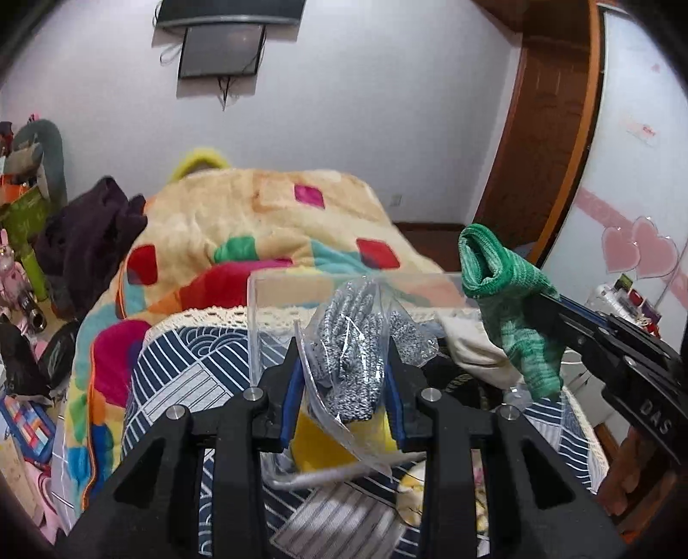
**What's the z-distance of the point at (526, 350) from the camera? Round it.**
About 11 cm

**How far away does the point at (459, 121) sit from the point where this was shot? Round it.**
About 156 cm

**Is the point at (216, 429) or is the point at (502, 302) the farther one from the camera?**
The point at (502, 302)

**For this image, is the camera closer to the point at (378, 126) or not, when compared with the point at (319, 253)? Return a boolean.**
False

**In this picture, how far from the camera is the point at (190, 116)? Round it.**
About 96 cm

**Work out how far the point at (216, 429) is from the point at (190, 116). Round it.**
About 143 cm

